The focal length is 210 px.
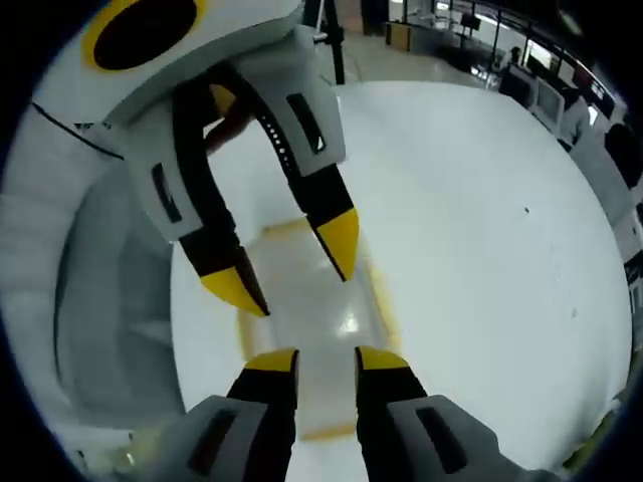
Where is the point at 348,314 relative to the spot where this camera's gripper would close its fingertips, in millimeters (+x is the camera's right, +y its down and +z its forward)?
(13, 16, 89)

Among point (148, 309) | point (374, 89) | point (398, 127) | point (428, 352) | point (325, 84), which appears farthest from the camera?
point (374, 89)

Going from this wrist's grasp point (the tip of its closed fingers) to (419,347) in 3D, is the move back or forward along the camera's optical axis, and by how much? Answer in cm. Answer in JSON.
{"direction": "forward", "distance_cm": 6.3}

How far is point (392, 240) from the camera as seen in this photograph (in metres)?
0.25

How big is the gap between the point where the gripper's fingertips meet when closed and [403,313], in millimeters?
110

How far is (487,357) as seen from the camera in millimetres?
169

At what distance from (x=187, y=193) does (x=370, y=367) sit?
0.364 ft

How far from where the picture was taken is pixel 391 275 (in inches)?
9.01

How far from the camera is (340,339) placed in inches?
8.10

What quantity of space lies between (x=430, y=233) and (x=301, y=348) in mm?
205

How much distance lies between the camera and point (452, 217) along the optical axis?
0.825ft

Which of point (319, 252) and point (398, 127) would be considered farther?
point (398, 127)

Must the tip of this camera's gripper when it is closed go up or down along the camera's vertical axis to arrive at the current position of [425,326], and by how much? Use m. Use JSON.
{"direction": "down", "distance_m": 0.031}

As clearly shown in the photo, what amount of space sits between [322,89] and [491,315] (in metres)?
0.28

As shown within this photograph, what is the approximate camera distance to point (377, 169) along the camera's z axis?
300 mm

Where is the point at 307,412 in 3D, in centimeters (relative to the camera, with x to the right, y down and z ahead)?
(-1.8, 17.4, 17.3)

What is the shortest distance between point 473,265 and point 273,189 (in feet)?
0.97

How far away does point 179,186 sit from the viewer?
0.232 ft

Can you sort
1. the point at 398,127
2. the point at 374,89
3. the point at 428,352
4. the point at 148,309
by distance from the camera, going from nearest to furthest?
1. the point at 428,352
2. the point at 148,309
3. the point at 398,127
4. the point at 374,89

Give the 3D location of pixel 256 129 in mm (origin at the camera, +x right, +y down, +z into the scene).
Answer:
(-148, -255, 392)

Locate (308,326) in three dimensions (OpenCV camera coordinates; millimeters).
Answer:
(-17, 85, 215)

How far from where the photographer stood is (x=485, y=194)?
10.34 inches

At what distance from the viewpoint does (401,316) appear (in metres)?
0.21

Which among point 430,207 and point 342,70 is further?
point 342,70

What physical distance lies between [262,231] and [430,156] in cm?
29.5

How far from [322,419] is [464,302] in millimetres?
205
